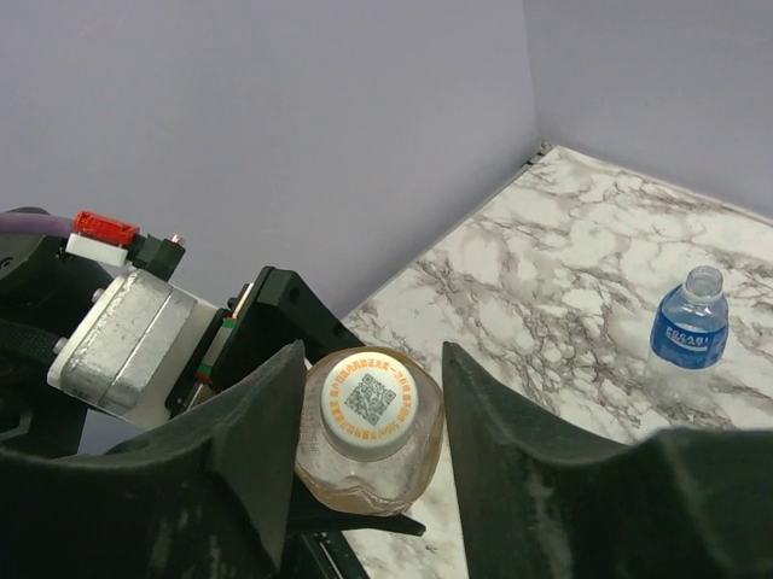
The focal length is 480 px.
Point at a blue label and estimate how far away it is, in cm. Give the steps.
Position in the image: (689, 323)
Endpoints: (656, 319), (720, 357)
Span in the image = √((720 - 656)² + (357 - 319)²) = 74 px
Actual span ≈ 7.1 cm
Depth = focal length · actual span / span in the image = 480 · 7.1 / 74 = 46.1 cm
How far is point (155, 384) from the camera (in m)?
0.18
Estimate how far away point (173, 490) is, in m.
0.06
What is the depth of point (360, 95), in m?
0.65
